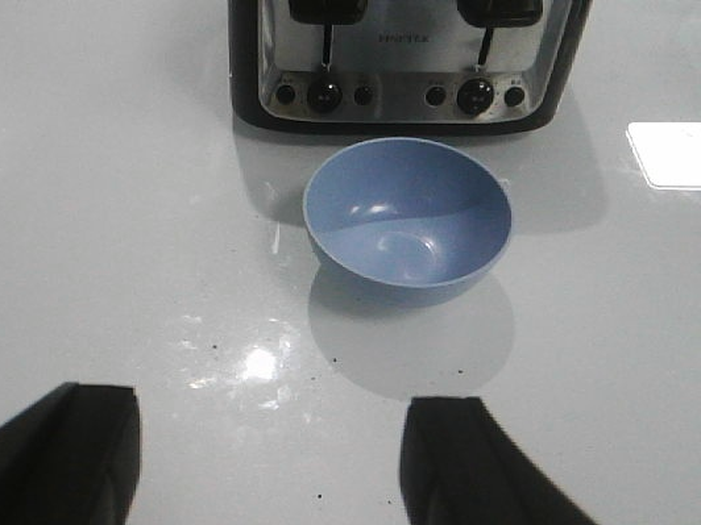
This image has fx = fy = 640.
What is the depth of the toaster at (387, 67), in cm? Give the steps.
True size ≈ 25.5 cm
Edge pixels: (229, 67), (571, 67)
Size in pixels = 571 - 229 = 342 px
Depth = focal length * true size / size in pixels = 640 * 25.5 / 342 = 47.7 cm
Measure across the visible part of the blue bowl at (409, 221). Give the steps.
True size ≈ 13.4 cm
Edge pixels: (303, 213), (510, 213)
Size in pixels = 510 - 303 = 207 px
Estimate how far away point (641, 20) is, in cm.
64.5
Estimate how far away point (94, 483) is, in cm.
9.0
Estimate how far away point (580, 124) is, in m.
0.551
